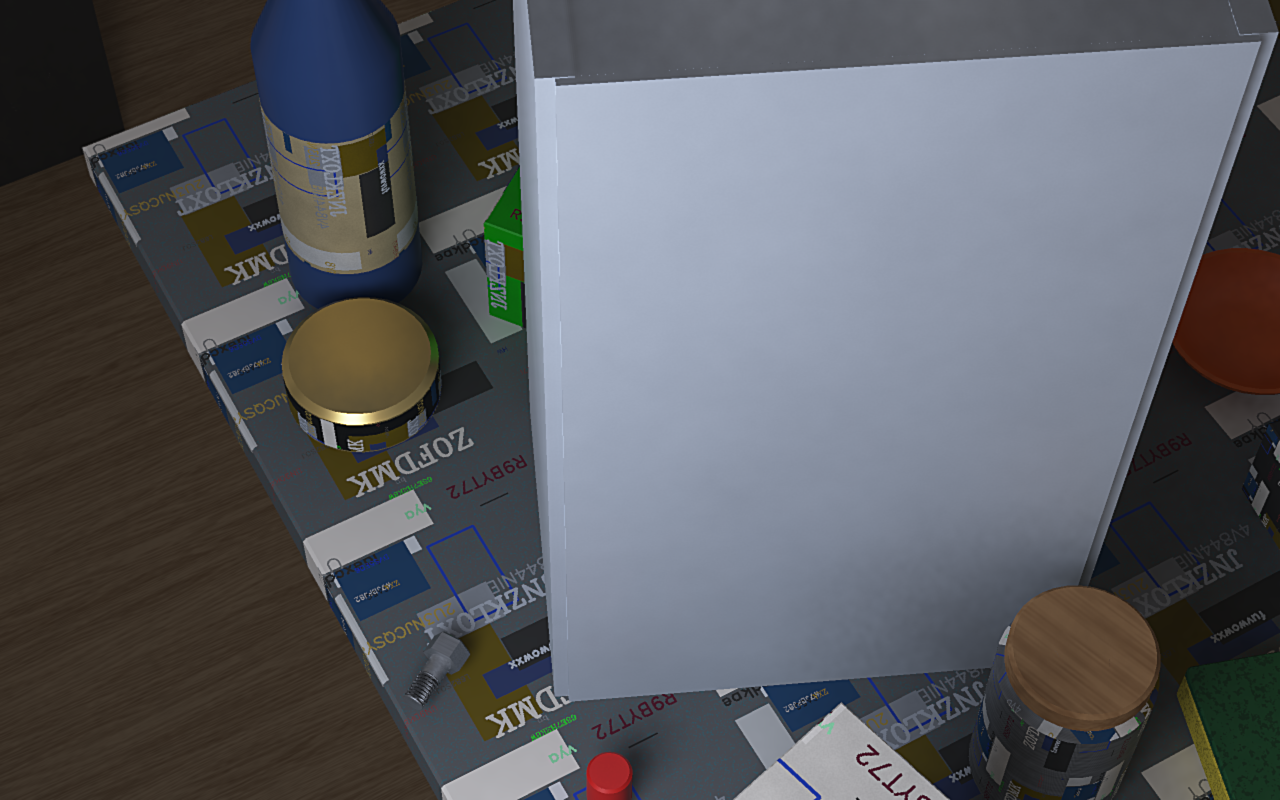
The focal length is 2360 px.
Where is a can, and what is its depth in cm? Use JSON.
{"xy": [362, 374], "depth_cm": 126.9}
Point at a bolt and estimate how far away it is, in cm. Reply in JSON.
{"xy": [438, 665], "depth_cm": 119.3}
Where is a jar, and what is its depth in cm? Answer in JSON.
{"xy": [1065, 698], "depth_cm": 106.8}
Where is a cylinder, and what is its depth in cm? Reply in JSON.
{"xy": [609, 777], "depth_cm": 114.3}
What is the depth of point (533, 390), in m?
1.18
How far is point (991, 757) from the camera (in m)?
1.14
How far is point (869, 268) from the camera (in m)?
0.92
